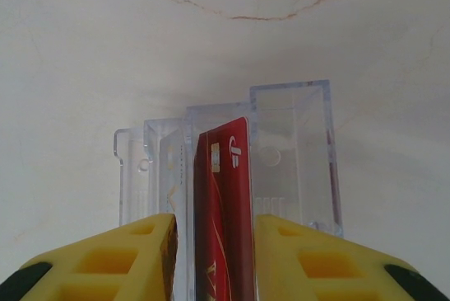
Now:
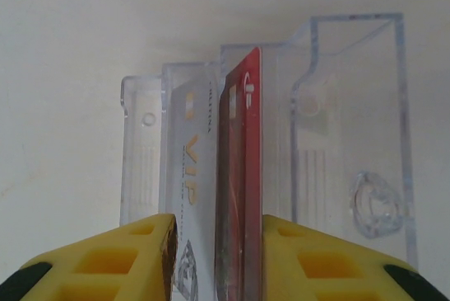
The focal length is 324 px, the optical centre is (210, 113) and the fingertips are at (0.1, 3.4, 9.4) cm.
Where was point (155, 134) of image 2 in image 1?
[150, 180]
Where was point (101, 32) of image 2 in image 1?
[99, 86]
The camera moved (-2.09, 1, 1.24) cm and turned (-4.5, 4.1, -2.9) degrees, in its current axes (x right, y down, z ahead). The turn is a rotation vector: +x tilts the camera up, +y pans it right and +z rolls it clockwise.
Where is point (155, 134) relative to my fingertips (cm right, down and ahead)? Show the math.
Same point in image 1: (150, 180)
Lens distortion: small
Without the rotation = (150, 180) rotated by (4.5, -4.1, 2.9) degrees = (124, 151)
Disparity in x = 124 - 155 = -31 px
Pixels from centre = 124 - 210 = -86 px
Depth = (focal length × move right - pixels from centre × move ahead) / disparity = (324 × (-2.09) - (-86) × 1.24) / (-31) = (-677.16 - (-106.64)) / (-31) = -570.52 / (-31) = 18.4 cm
Right of the camera = (x - centre x) × depth / focal length = (155 - 210) × 18.4 / 324 = -3.1 cm
Down from the camera = (y - centre y) × depth / focal length = (134 - 113) × 18.4 / 324 = 1.2 cm
Offset = (right, down, depth) - fingertips = (-3.1, 1.2, 18.4) - (0.1, 3.4, 9.4) = (-3.2, -2.2, 9.0) cm
Would closing now pinch that exact spot? no
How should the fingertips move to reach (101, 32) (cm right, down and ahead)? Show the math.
Same point in image 1: (99, 86)
Lens distortion: small
Without the rotation = (99, 86) rotated by (4.5, -4.1, 2.9) degrees = (73, 53)
Disparity in x = 73 - 101 = -28 px
Pixels from centre = 73 - 210 = -137 px
Depth = (focal length × move right - pixels from centre × move ahead) / disparity = (324 × (-2.09) - (-137) × 1.24) / (-28) = (-677.16 - (-169.88)) / (-28) = -507.28 / (-28) = 18.1 cm
Right of the camera = (x - centre x) × depth / focal length = (101 - 210) × 18.1 / 324 = -6.1 cm
Down from the camera = (y - centre y) × depth / focal length = (32 - 113) × 18.1 / 324 = -4.5 cm
Offset = (right, down, depth) - fingertips = (-6.1, -4.5, 18.1) - (0.1, 3.4, 9.4) = (-6.2, -7.9, 8.7) cm
Would closing now pinch that exact spot? no
